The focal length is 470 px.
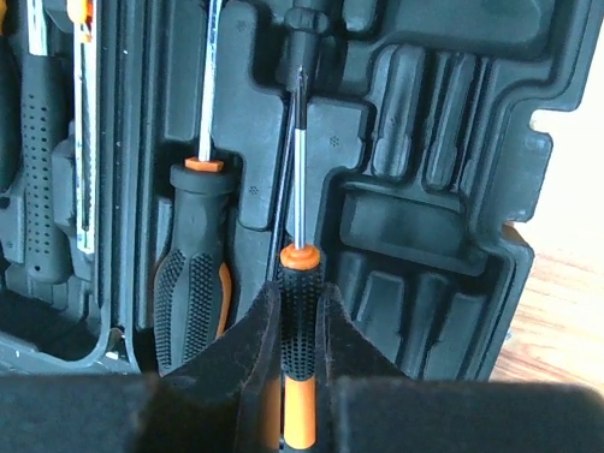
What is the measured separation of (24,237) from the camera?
0.232 meters

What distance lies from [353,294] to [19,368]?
0.702 feet

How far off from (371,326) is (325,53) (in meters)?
0.098

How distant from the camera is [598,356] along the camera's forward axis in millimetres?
168

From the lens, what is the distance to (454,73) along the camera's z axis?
141 millimetres

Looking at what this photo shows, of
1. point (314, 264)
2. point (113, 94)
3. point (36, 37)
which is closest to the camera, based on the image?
point (314, 264)

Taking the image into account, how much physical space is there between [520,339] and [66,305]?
8.71 inches

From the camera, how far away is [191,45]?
0.562ft

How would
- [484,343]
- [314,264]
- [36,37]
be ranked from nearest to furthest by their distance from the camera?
[314,264], [484,343], [36,37]

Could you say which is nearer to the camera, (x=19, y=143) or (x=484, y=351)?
(x=484, y=351)

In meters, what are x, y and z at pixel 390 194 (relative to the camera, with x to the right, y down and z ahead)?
(0.032, -0.012, 0.166)

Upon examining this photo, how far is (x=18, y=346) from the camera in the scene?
0.229m

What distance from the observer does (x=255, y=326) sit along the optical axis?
106mm

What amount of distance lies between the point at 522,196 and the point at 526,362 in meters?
0.080

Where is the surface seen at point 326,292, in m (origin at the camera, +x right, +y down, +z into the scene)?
(0.007, 0.019, 0.134)

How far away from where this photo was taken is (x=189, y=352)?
0.192 meters

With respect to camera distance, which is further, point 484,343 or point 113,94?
point 113,94

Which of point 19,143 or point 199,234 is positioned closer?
point 199,234

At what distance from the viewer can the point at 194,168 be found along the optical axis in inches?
7.03

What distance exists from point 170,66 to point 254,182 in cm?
5.3

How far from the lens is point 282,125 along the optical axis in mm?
165

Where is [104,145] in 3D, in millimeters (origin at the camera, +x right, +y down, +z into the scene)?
(-77, -31, 187)

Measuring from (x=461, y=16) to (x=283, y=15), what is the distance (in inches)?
2.38
